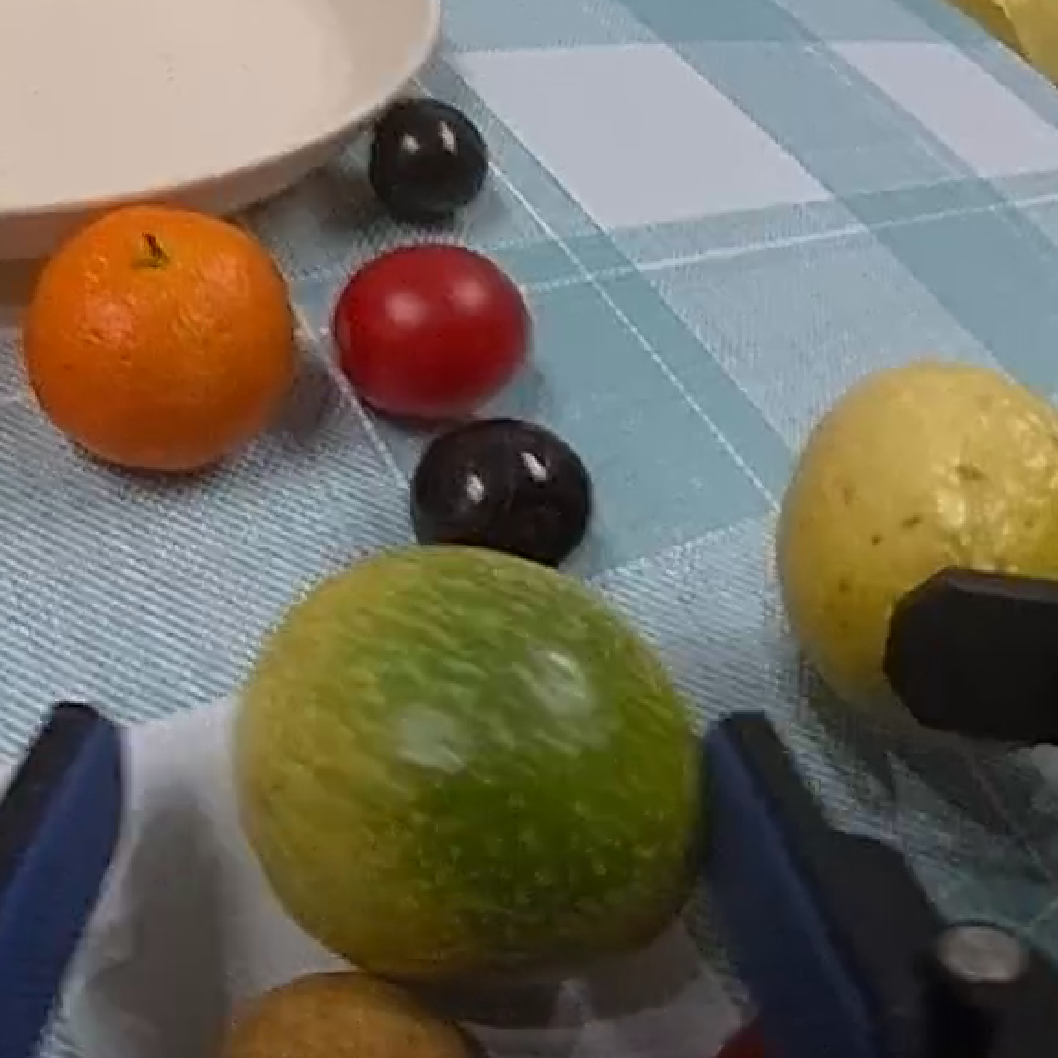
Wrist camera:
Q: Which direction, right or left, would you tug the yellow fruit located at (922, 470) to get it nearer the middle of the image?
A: left
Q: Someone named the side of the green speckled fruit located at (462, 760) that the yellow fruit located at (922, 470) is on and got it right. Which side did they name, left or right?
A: right
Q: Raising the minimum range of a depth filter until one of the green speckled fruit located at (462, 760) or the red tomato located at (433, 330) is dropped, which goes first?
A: the green speckled fruit
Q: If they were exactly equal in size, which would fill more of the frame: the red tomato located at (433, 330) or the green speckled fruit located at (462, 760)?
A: the green speckled fruit
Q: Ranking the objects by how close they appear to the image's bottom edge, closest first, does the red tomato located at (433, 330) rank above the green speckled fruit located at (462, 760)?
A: no
